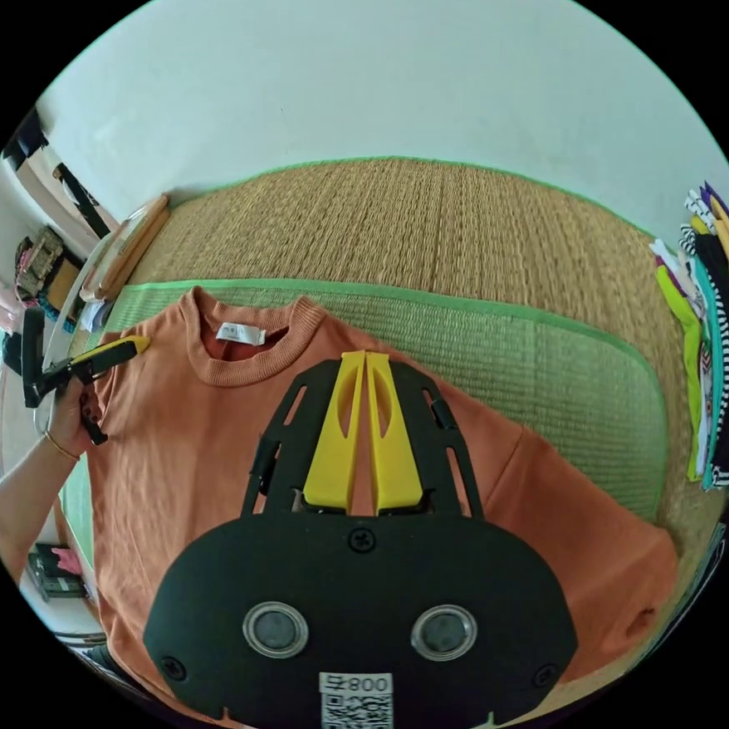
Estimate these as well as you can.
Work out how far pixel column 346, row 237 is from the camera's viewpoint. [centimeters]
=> 25.6 cm or so.
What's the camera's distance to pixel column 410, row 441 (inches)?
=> The depth is 3.0 in.
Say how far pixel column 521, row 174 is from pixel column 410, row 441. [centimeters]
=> I'd say 44.6 cm.
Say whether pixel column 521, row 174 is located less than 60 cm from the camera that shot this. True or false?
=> true
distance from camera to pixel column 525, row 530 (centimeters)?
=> Looks like 12.6 cm.
